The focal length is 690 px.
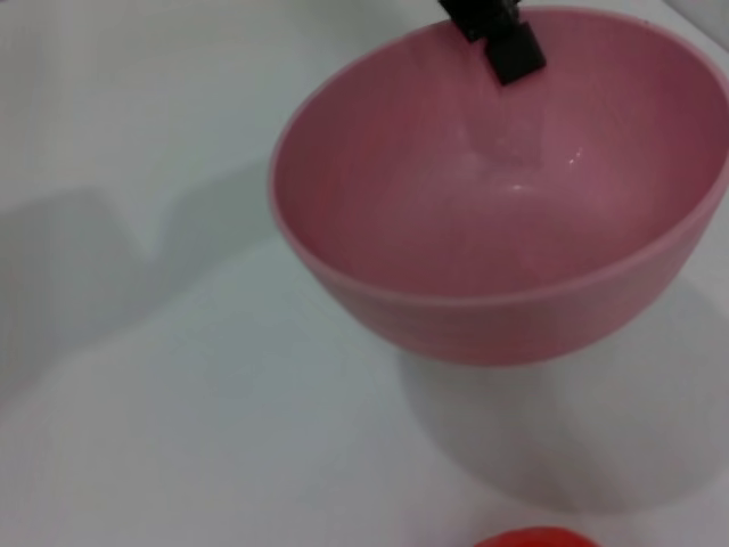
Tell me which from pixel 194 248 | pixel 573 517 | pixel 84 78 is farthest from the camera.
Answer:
pixel 84 78

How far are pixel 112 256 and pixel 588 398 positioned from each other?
279 mm

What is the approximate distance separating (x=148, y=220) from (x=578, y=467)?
29.2cm

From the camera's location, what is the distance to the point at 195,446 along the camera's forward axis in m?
0.308

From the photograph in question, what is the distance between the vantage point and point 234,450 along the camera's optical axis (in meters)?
0.304

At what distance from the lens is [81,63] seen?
1.840 feet

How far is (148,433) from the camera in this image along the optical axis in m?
0.316

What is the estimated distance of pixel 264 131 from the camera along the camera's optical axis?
1.598 feet

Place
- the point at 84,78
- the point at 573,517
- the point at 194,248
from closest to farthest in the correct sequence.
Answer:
the point at 573,517
the point at 194,248
the point at 84,78

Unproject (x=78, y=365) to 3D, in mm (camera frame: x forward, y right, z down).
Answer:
(344, -145, 45)

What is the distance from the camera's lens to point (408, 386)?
1.044 ft

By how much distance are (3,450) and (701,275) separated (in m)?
0.342

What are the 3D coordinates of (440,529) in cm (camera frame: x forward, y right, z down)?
(27.2, 2.7, 10.0)

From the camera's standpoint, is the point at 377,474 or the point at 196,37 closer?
the point at 377,474

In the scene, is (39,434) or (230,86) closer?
(39,434)

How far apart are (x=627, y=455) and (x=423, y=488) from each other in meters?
0.085

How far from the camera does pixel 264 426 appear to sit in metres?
0.311

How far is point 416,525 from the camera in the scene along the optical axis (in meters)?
0.275

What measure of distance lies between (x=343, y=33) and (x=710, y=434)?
406 millimetres

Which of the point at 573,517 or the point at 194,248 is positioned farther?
the point at 194,248

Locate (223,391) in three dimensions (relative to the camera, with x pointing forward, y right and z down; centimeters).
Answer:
(32.6, -7.0, 5.5)

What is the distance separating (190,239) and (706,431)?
0.934 ft

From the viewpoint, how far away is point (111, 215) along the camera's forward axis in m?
0.438
